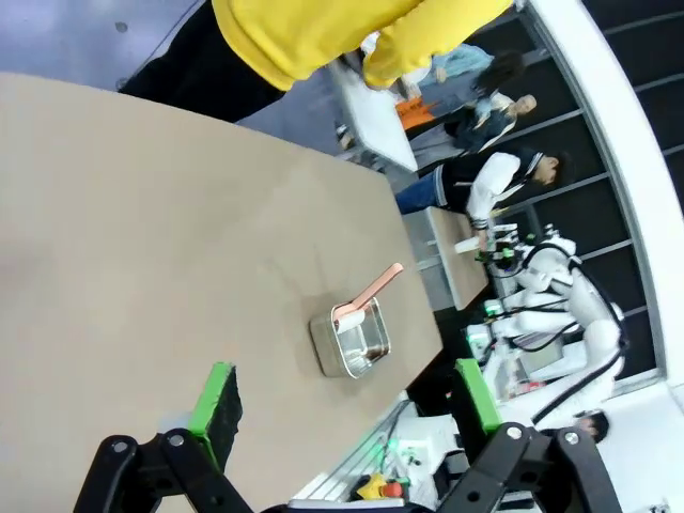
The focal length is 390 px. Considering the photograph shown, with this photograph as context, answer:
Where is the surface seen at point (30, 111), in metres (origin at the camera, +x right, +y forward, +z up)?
(-0.344, 0.309, 0.167)

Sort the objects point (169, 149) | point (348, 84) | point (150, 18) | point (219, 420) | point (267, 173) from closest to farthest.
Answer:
point (219, 420)
point (169, 149)
point (267, 173)
point (348, 84)
point (150, 18)

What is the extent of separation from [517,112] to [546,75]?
3.644 ft

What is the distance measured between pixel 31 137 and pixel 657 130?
4.571 meters

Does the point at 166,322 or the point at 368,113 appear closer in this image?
the point at 166,322

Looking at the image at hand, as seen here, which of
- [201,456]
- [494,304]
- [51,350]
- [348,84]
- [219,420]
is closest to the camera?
[201,456]

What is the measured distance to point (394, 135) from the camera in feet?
5.177

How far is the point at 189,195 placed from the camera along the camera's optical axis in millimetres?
502

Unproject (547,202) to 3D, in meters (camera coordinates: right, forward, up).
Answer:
(2.327, 3.908, 0.670)

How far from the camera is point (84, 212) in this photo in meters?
0.356

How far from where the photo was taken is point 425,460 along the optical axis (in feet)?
3.306

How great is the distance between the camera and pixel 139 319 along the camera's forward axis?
1.260ft

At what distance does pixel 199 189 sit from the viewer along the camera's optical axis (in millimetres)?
519

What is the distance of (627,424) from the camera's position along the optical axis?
2875mm

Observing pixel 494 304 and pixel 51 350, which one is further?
pixel 494 304

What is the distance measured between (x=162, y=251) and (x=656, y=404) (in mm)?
4458

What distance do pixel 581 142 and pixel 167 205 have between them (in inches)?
171.07

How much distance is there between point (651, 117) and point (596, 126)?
663 mm

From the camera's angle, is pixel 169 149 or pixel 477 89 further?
pixel 477 89

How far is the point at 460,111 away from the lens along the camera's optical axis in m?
3.099

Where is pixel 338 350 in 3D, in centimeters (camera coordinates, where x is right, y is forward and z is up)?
(-0.3, 60.4, -13.9)

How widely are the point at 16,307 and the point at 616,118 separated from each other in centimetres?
445.5

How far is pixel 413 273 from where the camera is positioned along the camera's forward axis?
116.6 cm
